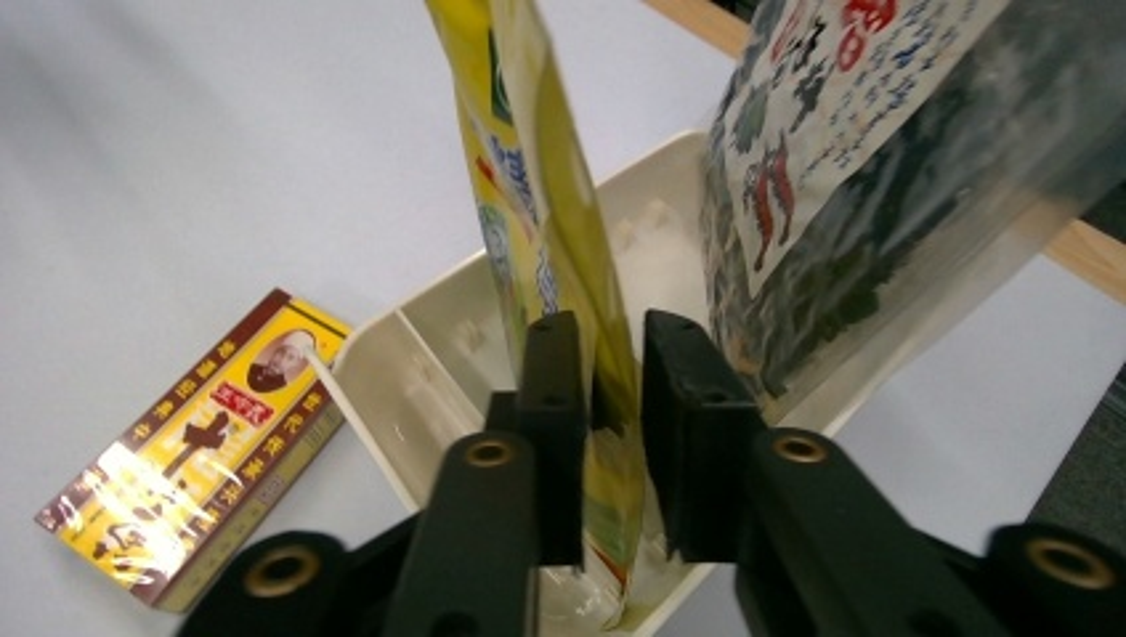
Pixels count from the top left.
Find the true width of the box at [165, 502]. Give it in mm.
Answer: 63 mm
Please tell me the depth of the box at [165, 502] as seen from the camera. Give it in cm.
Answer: 21.0 cm
